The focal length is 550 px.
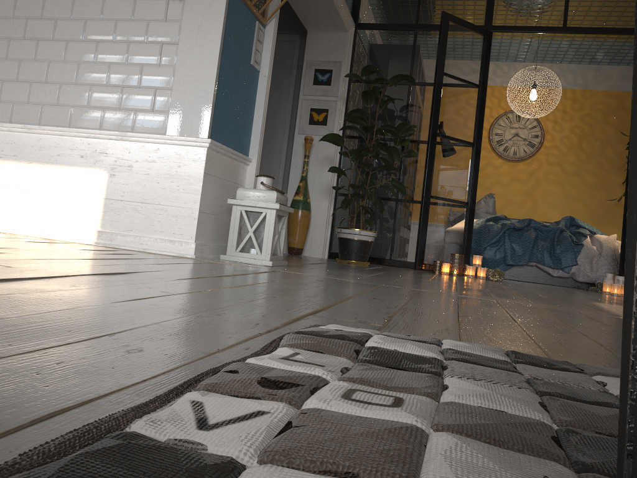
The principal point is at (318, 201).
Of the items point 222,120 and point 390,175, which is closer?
point 222,120

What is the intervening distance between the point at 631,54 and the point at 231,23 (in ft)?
20.0

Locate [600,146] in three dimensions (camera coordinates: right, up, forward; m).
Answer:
(3.78, 0.73, 7.37)

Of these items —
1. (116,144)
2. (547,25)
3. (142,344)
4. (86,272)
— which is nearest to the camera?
(142,344)

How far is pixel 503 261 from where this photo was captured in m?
5.39

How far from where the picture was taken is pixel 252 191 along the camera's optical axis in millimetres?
2905

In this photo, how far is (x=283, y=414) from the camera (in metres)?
0.41

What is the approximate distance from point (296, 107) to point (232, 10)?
286cm

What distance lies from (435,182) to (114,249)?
9.83 ft

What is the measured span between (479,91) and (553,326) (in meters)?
3.95

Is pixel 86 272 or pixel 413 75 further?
pixel 413 75

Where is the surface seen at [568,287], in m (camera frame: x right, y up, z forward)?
(2.35, -0.81, 5.19)

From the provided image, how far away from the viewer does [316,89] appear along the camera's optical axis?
5425mm

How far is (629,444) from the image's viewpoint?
10.1 inches

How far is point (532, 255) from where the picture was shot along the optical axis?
5298 mm

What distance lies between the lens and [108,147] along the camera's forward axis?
2.89 metres

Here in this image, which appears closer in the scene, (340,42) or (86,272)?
(86,272)

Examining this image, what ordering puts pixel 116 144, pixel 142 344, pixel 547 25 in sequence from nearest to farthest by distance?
pixel 142 344, pixel 116 144, pixel 547 25

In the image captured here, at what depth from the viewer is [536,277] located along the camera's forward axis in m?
5.39

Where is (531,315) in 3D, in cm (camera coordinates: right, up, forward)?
(70, -37, 181)

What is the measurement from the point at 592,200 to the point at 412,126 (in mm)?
3925

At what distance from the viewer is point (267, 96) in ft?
11.2

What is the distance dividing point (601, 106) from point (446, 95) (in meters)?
3.66
